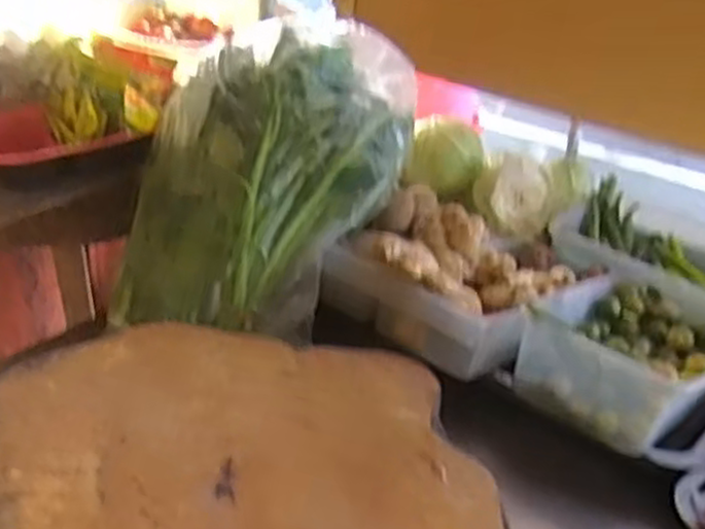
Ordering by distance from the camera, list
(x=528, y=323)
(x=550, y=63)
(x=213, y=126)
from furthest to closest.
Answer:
(x=550, y=63), (x=213, y=126), (x=528, y=323)

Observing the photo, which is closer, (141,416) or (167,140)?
(141,416)

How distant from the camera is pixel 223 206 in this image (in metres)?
0.780

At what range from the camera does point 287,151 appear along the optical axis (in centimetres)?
79.0

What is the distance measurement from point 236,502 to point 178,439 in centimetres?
7.9

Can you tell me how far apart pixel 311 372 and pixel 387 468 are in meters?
0.124

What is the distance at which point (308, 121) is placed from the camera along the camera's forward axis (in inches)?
31.65

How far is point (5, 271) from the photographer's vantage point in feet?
4.199

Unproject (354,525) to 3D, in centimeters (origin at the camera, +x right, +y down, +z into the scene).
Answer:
(0.2, 18.2, 53.6)

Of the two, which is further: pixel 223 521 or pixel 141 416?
pixel 141 416

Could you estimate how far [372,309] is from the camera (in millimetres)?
784

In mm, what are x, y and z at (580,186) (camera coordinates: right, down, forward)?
(273, -91, 1009)

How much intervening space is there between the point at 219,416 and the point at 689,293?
537mm

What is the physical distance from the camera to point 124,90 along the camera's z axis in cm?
85.9

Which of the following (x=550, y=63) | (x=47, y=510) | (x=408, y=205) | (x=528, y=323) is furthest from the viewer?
(x=550, y=63)

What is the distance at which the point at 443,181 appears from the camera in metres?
1.001

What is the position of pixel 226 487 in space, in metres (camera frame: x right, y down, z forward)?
(-0.091, 0.162, 0.553)

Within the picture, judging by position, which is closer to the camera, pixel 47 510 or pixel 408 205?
pixel 47 510

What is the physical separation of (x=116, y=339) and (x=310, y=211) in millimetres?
228

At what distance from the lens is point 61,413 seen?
59.9 cm

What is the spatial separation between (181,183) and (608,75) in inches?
44.27

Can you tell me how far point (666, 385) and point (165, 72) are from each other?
0.615 m

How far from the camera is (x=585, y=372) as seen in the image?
2.316ft
